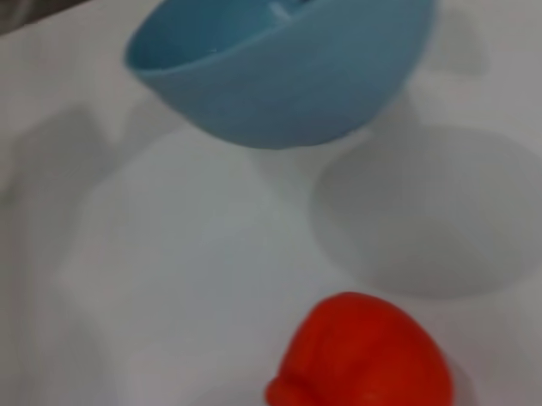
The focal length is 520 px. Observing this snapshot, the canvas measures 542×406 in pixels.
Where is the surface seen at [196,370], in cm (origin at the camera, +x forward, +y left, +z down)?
(29.9, 4.3, 9.6)

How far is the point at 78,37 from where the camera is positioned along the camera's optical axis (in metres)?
0.59

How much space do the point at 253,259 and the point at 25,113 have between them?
312 mm

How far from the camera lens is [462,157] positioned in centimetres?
35.6

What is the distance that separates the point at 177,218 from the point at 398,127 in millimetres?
177

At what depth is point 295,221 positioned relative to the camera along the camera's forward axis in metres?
0.35

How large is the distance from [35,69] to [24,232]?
23.9cm

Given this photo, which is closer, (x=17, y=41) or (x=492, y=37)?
(x=492, y=37)

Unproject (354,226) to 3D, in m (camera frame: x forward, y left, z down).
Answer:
(0.339, -0.054, 0.015)

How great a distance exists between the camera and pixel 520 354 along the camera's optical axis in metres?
0.27

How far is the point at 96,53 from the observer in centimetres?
56.0

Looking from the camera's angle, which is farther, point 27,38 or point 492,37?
point 27,38

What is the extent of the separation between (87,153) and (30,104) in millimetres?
120

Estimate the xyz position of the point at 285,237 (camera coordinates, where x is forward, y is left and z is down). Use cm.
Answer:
(34.5, -1.0, 2.3)

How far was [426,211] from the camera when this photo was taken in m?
0.33

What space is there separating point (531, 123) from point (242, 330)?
24.3 centimetres

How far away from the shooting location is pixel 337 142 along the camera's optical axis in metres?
0.39

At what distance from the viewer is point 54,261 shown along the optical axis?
379 mm

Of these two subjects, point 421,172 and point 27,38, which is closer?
point 421,172

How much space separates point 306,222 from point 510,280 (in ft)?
0.42

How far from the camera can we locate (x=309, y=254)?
332 mm
